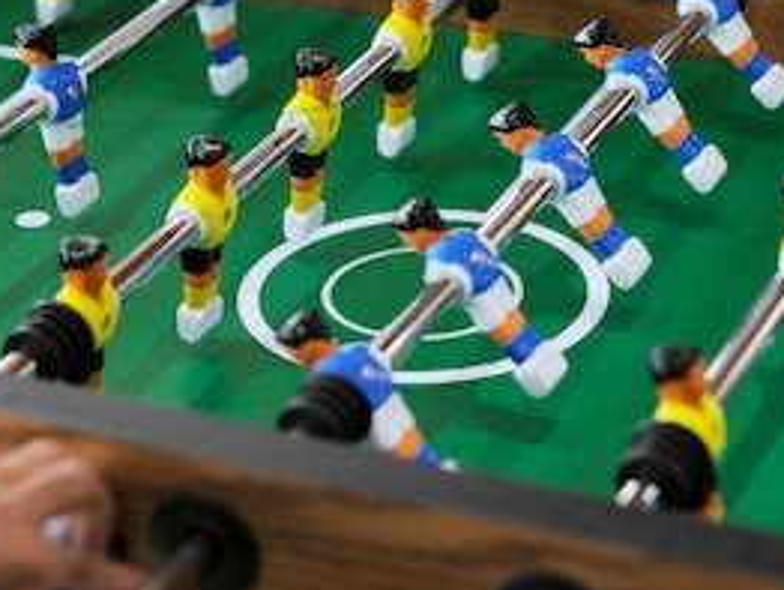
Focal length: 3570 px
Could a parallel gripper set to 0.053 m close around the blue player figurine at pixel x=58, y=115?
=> Yes.
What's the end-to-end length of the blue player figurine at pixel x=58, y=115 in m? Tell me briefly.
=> About 0.10 m, I think.
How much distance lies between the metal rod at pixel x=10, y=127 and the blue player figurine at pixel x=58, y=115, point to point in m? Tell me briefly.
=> 0.03 m
